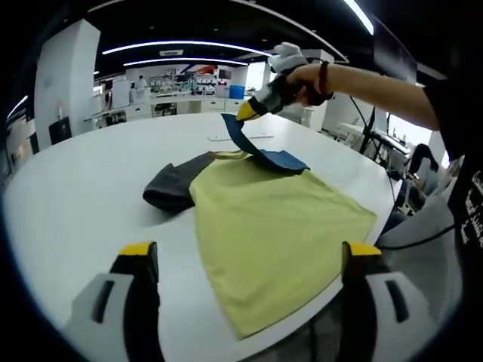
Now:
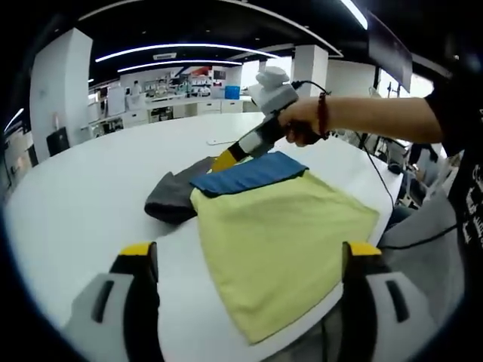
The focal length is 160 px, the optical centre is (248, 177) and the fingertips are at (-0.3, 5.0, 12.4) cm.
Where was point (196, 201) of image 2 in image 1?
[194, 192]
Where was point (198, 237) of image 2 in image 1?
[194, 228]
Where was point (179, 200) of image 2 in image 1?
[178, 189]
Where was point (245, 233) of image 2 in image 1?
[241, 226]
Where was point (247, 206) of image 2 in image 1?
[244, 200]
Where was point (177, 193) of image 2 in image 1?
[176, 183]
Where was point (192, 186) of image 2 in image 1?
[191, 178]
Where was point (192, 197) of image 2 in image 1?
[190, 188]
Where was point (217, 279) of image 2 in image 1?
[210, 270]
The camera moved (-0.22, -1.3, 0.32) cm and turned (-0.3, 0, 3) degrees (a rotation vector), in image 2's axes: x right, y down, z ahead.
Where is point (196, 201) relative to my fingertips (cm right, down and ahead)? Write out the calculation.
Match in image 1: (194, 192)
Lens distortion: small
With the camera's turn undone = (194, 192) rotated by (0.3, 0, -3) degrees = (195, 194)
Shift in y = 194 − 201 = -7 px, too small to triangulate
Estimated depth ≈ 29.1 cm
Right of the camera ≈ -9.9 cm
Down from the camera ≈ 4.5 cm
Offset = (right, down, depth) − fingertips = (-9.9, 4.5, 29.1) − (-0.3, 5.0, 12.4) = (-9.6, -0.5, 16.7) cm
If I closed now, would that point be between the fingertips? no
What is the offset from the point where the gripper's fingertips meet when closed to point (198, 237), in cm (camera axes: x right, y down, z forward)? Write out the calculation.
Match in image 1: (194, 228)
Lens distortion: small
With the camera's turn undone = (194, 228) rotated by (0.3, 0, -3) degrees = (197, 230)
Shift in y = 230 − 237 = -7 px, too small to triangulate
Estimated depth ≈ 23.9 cm
Right of the camera ≈ -8.0 cm
Down from the camera ≈ 9.8 cm
Offset = (right, down, depth) − fingertips = (-8.0, 9.8, 23.9) − (-0.3, 5.0, 12.4) = (-7.7, 4.8, 11.5) cm
If I closed now, would that point be between the fingertips? no
